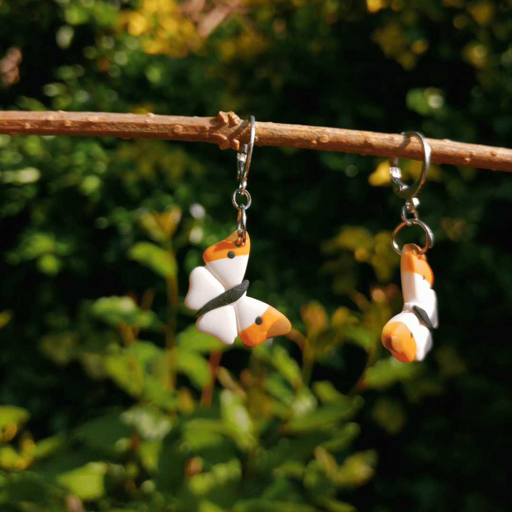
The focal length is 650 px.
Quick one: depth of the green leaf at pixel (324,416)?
approx. 20.9 cm
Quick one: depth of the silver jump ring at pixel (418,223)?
approx. 15.6 cm
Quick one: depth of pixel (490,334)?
approx. 25.2 cm
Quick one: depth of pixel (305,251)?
approx. 25.7 cm
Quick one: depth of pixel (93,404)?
approx. 25.5 cm
